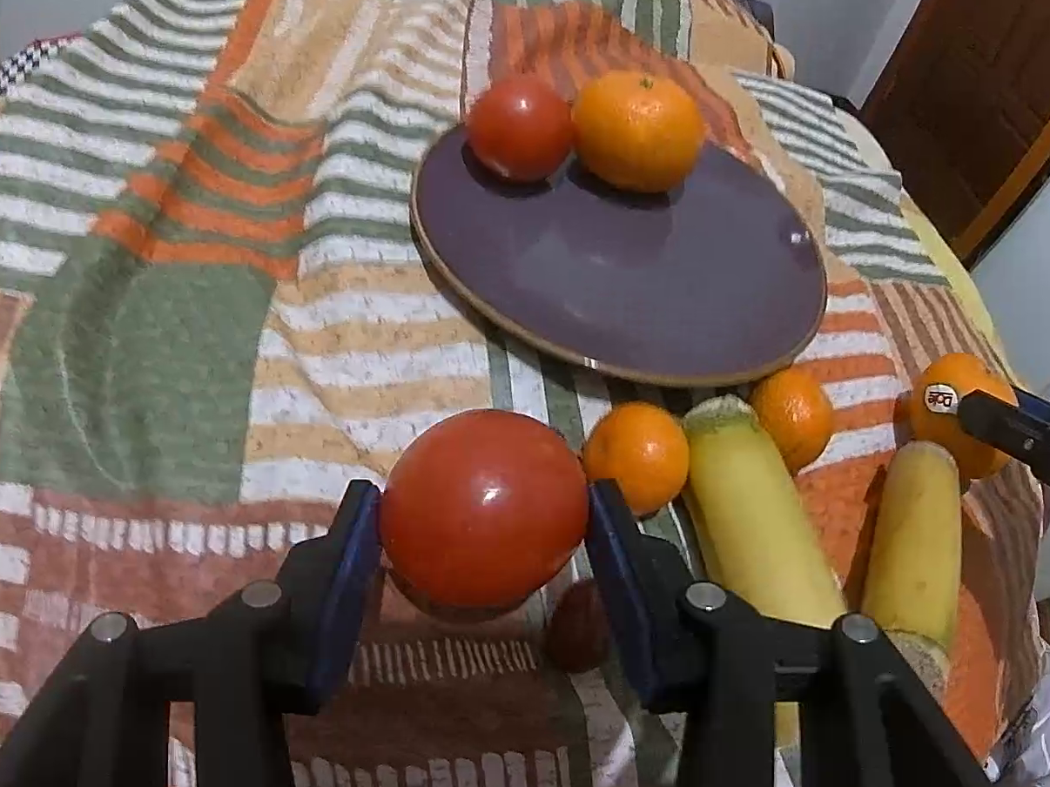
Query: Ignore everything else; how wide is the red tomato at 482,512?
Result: around 43mm
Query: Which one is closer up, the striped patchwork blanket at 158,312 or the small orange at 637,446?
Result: the small orange
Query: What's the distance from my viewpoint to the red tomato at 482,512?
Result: around 96mm
